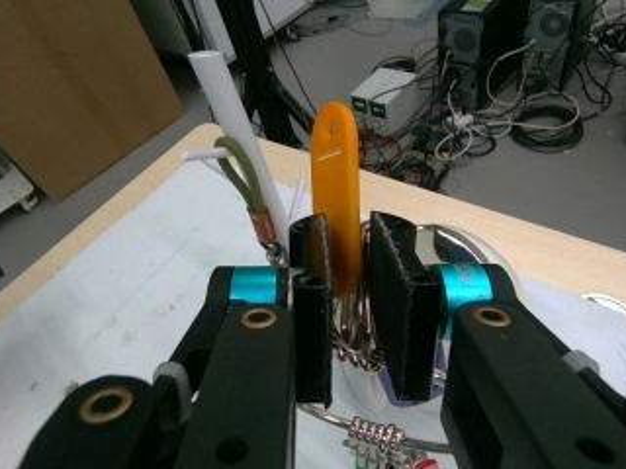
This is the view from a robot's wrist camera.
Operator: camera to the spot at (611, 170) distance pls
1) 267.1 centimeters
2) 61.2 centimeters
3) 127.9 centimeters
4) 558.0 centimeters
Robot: 3) 127.9 centimeters
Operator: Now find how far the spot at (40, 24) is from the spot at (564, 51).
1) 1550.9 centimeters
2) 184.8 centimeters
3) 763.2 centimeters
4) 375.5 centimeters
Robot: 2) 184.8 centimeters
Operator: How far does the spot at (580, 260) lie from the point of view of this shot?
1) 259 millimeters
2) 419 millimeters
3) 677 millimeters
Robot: 2) 419 millimeters
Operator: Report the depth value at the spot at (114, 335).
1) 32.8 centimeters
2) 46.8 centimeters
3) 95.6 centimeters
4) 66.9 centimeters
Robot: 2) 46.8 centimeters
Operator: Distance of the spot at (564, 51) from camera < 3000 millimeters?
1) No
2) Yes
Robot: 2) Yes
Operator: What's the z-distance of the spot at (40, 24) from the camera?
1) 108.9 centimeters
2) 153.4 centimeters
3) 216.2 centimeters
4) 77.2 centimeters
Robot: 2) 153.4 centimeters
